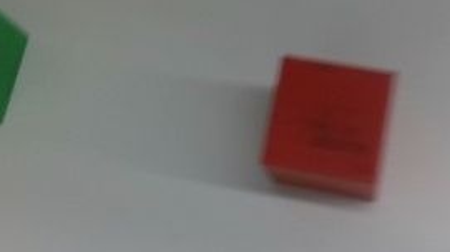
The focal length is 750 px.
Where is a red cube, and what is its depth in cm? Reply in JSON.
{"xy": [327, 126], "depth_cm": 31.6}
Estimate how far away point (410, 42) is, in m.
0.373
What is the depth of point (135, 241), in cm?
36.8
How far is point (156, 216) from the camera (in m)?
0.370
